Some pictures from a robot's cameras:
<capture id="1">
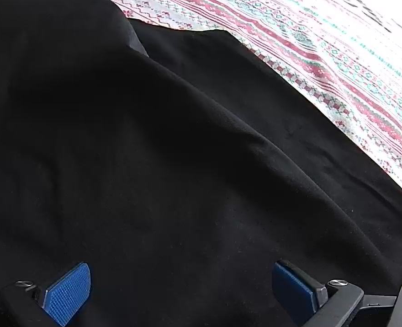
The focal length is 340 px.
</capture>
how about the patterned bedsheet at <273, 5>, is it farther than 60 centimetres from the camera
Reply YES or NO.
NO
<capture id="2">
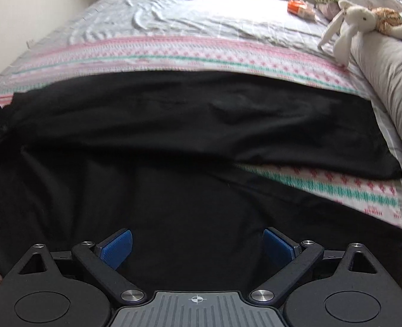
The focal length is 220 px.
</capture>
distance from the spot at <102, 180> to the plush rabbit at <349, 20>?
Approximately 72.1 centimetres.
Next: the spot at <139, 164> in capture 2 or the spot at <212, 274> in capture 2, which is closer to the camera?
The spot at <212, 274> in capture 2 is nearer.
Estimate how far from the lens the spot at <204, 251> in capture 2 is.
Looks like 23.9 centimetres.
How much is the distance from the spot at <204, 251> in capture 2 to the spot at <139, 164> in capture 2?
They're about 15.3 centimetres apart.
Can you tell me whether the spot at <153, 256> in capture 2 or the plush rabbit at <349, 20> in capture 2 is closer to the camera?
The spot at <153, 256> in capture 2, I think.
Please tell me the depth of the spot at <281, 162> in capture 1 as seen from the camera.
Depth: 20.6 centimetres.
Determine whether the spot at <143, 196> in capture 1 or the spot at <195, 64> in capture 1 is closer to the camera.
The spot at <143, 196> in capture 1 is nearer the lens.
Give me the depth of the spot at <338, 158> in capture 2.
It's 31.0 centimetres away.
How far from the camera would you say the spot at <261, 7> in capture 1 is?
About 40.8 centimetres.
